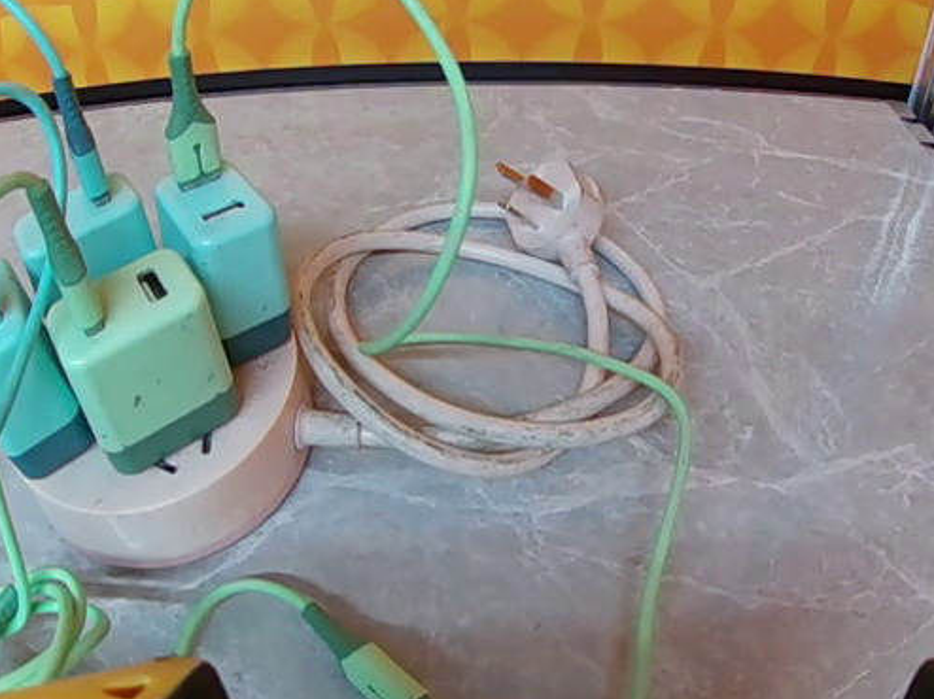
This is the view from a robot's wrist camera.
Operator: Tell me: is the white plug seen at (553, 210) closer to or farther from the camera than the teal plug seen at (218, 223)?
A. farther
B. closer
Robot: A. farther
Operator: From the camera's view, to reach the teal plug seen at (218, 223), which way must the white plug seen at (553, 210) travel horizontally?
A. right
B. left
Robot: B. left
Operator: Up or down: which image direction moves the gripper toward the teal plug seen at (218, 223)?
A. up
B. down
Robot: A. up
